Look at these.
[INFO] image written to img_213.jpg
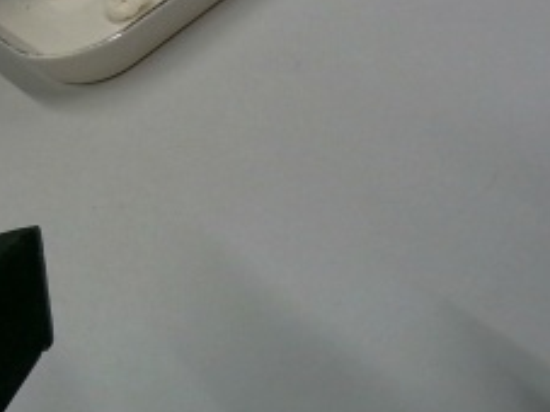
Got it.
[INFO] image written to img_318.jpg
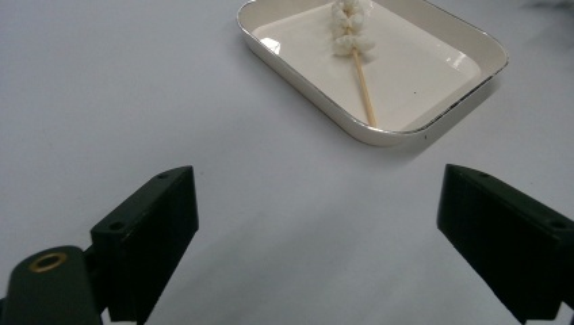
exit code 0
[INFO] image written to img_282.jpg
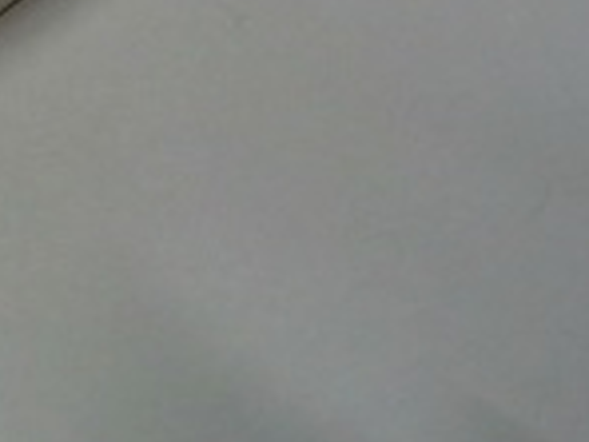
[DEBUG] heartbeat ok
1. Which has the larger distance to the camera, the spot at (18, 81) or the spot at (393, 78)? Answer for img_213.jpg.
the spot at (18, 81)
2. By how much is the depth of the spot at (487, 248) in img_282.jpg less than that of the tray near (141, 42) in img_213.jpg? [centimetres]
4.1 centimetres
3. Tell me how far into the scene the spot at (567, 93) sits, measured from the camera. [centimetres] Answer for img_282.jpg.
roughly 16.9 centimetres
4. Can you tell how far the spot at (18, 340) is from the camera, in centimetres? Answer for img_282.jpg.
roughly 14.5 centimetres
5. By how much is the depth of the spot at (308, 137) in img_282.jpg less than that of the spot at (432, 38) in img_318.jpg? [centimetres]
6.6 centimetres
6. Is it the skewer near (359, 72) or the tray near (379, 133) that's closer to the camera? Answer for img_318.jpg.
the tray
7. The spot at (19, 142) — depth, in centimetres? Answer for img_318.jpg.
roughly 14.4 centimetres
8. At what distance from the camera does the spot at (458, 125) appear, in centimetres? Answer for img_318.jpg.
roughly 18.1 centimetres
